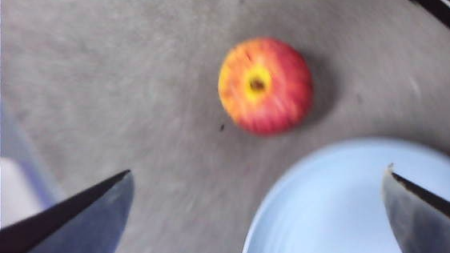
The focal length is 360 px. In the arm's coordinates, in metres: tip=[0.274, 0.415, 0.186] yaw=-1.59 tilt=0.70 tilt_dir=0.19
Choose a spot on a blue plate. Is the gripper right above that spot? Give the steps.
Blue plate: pixel (321, 233)
Spot straight below the gripper: (294, 203)
Gap right in the image ≈ 0.018 m
Gap up in the image ≈ -0.022 m
Image right, in the arm's axes = (cos(yaw), sin(yaw)) = (cos(-1.59), sin(-1.59)) = (-0.019, -1.000)
Image up, in the arm's axes = (-sin(yaw), cos(yaw)) = (1.000, -0.019)
Move = gap right · image right + gap up · image up = 0.018 · (-0.019, -1.000) + (-0.022) · (1.000, -0.019) = (-0.022, -0.018) m
New position = tip + move = (0.274, 0.415) + (-0.022, -0.018) = (0.252, 0.397) m
Distance to move = √((-0.022)² + (-0.018)²) = 0.028 m
Lined up (within 0.02 m)? 0.028 ≥ 0.02, so no
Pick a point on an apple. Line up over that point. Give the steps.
Apple: pixel (266, 87)
Spot straight below the gripper: (294, 203)
Gap right in the image ≈ -0.015 m
Gap up in the image ≈ 0.076 m
Image right, in the arm's axes = (cos(yaw), sin(yaw)) = (cos(-1.59), sin(-1.59)) = (-0.019, -1.000)
Image up, in the arm's axes = (-sin(yaw), cos(yaw)) = (1.000, -0.019)
Move = gap right · image right + gap up · image up = -0.015 · (-0.019, -1.000) + 0.076 · (1.000, -0.019) = (0.076, 0.014) m
New position = tip + move = (0.274, 0.415) + (0.076, 0.014) = (0.350, 0.429) m
Distance to move = √(0.076² + 0.014²) = 0.077 m
Lined up before the move (within 0.02 m)? 0.077 ≥ 0.02, so no
